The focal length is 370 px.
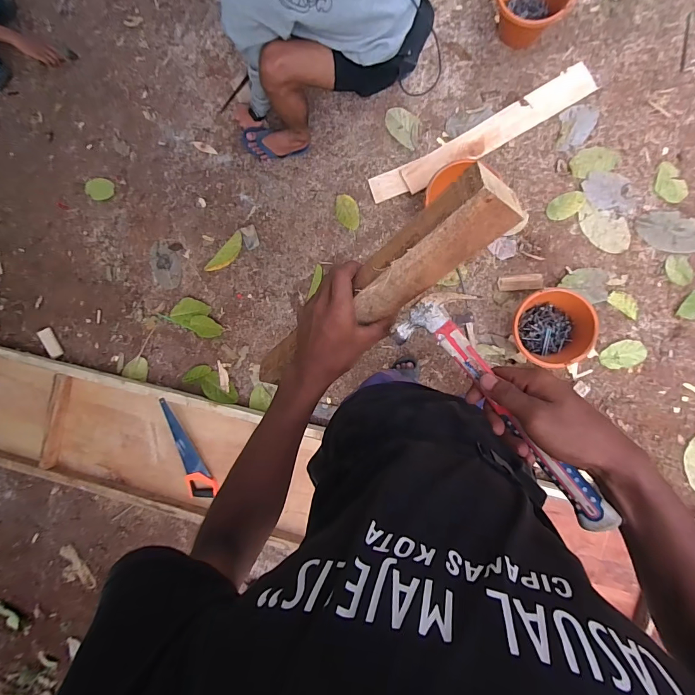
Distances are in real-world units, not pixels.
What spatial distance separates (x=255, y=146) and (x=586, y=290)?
129.6 cm

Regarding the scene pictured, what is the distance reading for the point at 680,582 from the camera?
31.3 cm

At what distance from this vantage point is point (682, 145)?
1244mm

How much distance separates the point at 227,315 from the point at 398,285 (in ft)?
4.051

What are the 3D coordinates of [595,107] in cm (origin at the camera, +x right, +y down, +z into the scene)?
(84.9, -82.3, 127.5)

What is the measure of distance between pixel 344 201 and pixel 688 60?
122.3 centimetres

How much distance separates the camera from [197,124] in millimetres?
1499

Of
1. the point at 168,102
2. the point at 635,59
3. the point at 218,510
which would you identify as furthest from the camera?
the point at 168,102

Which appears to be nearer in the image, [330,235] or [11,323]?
[330,235]

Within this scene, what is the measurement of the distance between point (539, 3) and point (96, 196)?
1760 millimetres

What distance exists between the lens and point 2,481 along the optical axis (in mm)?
1671

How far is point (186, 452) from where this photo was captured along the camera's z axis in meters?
1.526

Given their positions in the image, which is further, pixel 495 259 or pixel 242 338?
pixel 242 338

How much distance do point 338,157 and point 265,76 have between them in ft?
1.453

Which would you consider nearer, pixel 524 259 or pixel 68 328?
pixel 524 259

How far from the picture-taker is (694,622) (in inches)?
11.96

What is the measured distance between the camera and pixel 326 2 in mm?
917

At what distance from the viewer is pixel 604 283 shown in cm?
129.4

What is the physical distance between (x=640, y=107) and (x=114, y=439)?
7.525 feet

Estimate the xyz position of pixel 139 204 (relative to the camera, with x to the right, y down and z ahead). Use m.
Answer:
(-0.850, -0.584, 1.521)

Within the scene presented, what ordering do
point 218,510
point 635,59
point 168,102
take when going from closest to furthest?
point 218,510 → point 635,59 → point 168,102

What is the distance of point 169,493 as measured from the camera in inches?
61.22

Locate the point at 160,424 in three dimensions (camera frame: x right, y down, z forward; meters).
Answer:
(-0.758, 0.313, 1.508)
